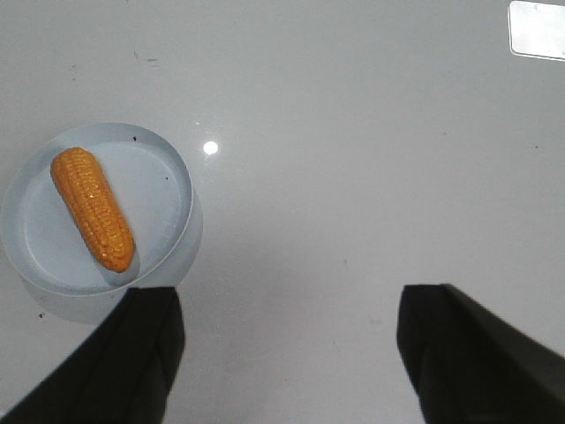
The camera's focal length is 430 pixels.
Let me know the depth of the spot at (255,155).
468 millimetres
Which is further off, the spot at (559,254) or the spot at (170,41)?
The spot at (170,41)
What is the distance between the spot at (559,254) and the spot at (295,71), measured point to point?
336 millimetres
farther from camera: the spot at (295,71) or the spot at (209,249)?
The spot at (295,71)
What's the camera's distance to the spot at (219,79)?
509 millimetres
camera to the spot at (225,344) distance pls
392 millimetres
